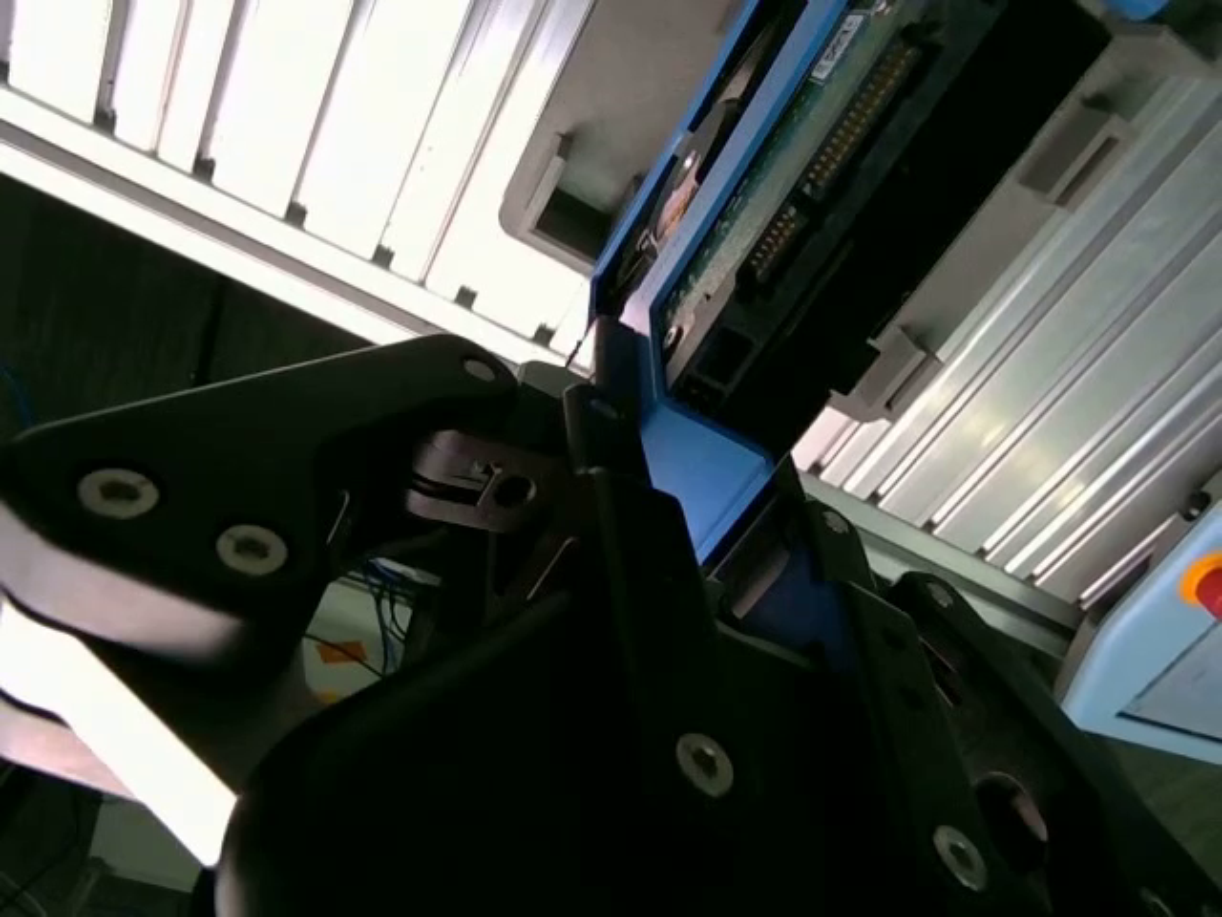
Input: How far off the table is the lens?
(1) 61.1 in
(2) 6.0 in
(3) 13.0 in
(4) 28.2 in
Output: (3)
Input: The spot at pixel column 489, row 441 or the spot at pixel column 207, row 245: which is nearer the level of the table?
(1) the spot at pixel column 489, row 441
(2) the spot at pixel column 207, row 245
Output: (2)
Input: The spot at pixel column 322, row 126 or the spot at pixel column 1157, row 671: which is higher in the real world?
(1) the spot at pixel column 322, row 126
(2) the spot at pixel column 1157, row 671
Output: (2)
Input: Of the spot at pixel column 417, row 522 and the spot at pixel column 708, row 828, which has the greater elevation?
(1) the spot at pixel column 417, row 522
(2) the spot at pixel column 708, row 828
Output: (2)
